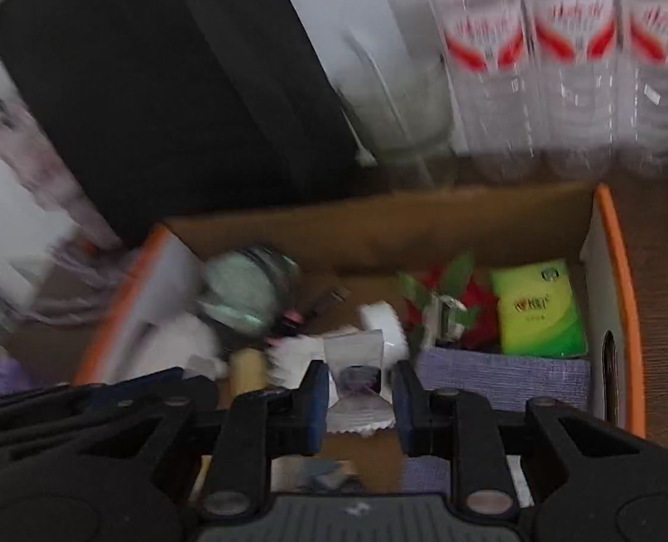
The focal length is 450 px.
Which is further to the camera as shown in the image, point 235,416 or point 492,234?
point 492,234

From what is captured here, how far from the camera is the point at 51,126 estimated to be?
35.3 cm

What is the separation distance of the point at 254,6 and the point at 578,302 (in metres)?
0.294

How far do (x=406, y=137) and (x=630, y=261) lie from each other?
0.189 m

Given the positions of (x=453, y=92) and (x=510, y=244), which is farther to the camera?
(x=453, y=92)

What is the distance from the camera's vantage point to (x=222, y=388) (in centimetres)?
31.7

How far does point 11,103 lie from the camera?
14.10 inches

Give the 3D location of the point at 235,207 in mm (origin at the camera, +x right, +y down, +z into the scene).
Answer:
(-84, -53, 373)

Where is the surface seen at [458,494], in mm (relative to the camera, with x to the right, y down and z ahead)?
(18, 33, 58)

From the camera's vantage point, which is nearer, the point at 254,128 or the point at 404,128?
the point at 254,128

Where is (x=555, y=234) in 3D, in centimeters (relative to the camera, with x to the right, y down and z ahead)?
(13.7, -2.3, 25.2)

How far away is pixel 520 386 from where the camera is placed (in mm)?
216

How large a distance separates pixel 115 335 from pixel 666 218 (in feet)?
1.378

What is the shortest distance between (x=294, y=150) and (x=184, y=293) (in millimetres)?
156

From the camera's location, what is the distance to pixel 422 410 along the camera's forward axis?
0.098 m

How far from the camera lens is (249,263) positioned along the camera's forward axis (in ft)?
1.014

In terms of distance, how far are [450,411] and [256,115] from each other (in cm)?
24.6

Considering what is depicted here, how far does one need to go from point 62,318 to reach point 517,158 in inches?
20.46

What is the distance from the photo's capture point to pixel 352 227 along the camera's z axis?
0.986ft

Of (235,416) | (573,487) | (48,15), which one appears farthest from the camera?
(48,15)

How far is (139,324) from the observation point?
1.072 feet

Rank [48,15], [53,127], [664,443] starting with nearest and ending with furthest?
[664,443], [48,15], [53,127]

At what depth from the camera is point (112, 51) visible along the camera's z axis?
267 millimetres
